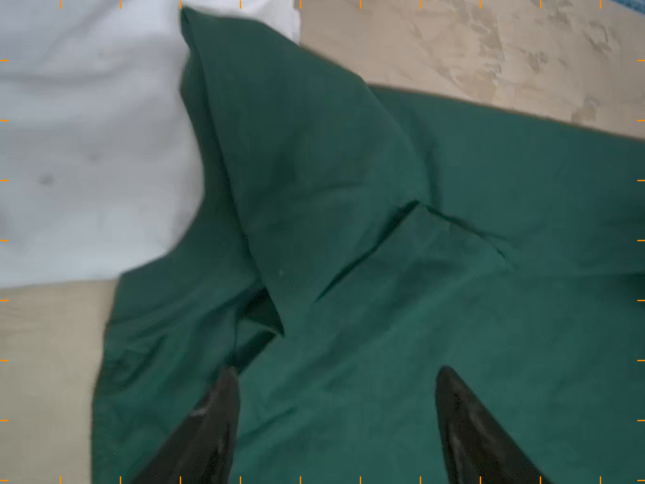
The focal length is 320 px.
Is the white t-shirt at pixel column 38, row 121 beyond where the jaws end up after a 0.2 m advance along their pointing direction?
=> no
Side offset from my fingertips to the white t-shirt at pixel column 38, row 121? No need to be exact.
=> left: 0.17 m
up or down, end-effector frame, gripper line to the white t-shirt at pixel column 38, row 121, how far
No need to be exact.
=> up: 0.04 m
